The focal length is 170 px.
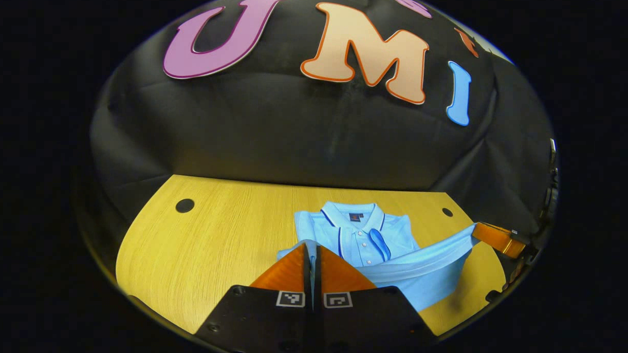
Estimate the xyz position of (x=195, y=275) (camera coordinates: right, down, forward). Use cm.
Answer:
(-20.1, 18.8, 17.1)

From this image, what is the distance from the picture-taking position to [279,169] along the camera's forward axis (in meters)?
0.404

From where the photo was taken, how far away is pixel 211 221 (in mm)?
290

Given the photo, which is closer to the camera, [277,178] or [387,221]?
[387,221]

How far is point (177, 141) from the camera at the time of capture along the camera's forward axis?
29.3cm

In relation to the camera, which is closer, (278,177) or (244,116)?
(244,116)

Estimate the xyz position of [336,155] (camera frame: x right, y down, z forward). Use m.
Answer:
(0.056, -0.058, 0.399)

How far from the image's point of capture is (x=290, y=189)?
0.436 meters

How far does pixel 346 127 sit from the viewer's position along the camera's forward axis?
0.352 metres

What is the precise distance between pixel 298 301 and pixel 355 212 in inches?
13.88

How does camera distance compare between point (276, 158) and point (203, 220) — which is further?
point (276, 158)

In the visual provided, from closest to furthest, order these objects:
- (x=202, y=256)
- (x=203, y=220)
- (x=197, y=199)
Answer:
(x=202, y=256) → (x=203, y=220) → (x=197, y=199)

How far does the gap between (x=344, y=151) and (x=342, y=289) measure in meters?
0.357

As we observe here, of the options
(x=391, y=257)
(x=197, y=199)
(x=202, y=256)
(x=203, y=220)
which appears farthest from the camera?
(x=197, y=199)

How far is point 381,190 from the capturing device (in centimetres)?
50.2

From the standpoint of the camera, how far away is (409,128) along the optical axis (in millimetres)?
369

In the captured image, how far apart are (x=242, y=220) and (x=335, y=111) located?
33.0cm

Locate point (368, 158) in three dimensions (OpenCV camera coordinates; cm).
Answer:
(14.4, -5.6, 41.5)

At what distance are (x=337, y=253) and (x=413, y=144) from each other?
385 millimetres

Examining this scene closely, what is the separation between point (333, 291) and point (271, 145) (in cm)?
34.3

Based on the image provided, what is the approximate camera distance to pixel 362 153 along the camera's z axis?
40.4cm

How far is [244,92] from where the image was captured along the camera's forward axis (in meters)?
0.265

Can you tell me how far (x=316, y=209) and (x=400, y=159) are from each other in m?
0.291
